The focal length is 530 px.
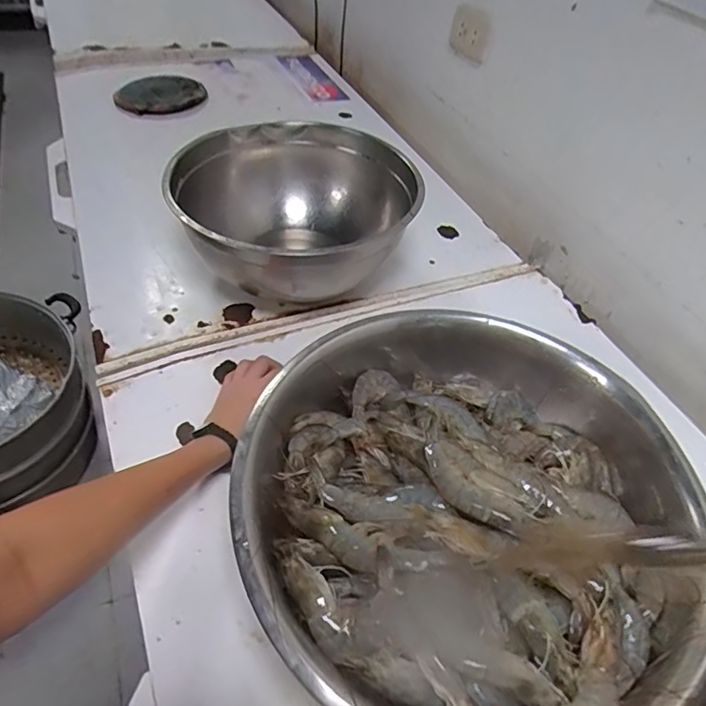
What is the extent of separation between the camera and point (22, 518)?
34.5 cm

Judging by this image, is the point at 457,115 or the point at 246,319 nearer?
the point at 246,319

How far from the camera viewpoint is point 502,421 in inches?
20.87

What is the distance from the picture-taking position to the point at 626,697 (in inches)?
13.65

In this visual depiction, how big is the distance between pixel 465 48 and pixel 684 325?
747 mm

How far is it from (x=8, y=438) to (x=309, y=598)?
111.3cm

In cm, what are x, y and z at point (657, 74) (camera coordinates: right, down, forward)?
(43.3, -39.6, 74.9)

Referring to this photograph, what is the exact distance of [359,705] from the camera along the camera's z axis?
0.32 meters

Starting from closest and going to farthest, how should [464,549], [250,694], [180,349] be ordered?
[464,549] → [250,694] → [180,349]

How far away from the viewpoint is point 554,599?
0.38 meters

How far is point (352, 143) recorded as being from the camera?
81.8 centimetres

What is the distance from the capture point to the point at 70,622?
1.26 meters

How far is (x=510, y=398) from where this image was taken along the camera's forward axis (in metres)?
0.55

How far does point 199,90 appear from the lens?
1.38 m

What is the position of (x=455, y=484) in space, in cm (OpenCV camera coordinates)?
(8.1, 10.3, 41.3)

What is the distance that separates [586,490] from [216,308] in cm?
52.6

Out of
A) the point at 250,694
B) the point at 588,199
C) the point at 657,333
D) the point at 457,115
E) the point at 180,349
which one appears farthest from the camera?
the point at 457,115

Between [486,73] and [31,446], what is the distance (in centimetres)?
129.9

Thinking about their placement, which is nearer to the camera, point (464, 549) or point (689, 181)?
point (464, 549)

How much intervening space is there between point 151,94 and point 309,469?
123.5cm

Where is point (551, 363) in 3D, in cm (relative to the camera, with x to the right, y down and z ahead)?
(19.8, 1.1, 52.7)

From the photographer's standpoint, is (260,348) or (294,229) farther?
(294,229)

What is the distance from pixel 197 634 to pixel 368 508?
19.3 cm
